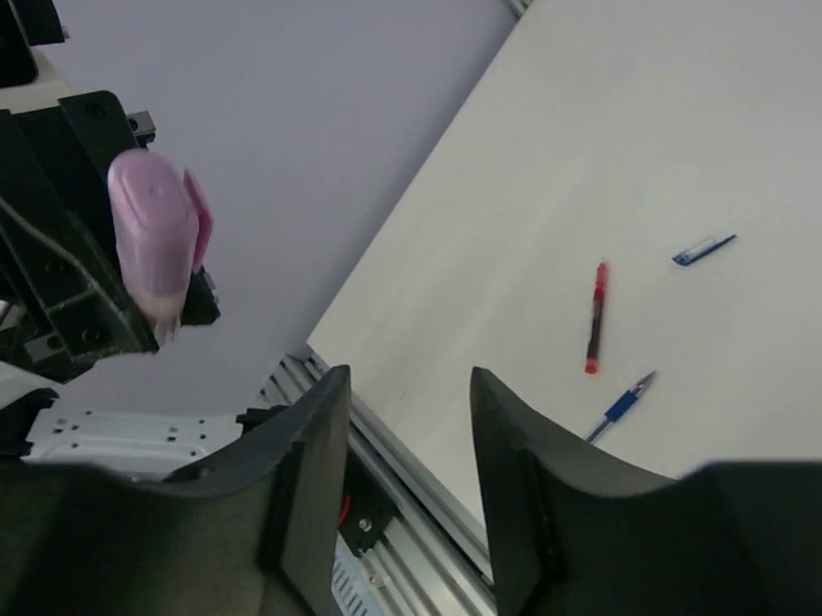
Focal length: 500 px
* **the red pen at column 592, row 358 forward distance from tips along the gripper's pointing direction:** 7.1 in.
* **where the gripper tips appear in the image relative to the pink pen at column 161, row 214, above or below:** Below.
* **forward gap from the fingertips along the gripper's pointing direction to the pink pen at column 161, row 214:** 0.2 in.
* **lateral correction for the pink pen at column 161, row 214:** Left.
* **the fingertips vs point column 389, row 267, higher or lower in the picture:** Lower.
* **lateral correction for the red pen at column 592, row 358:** Right by 6.4 in.
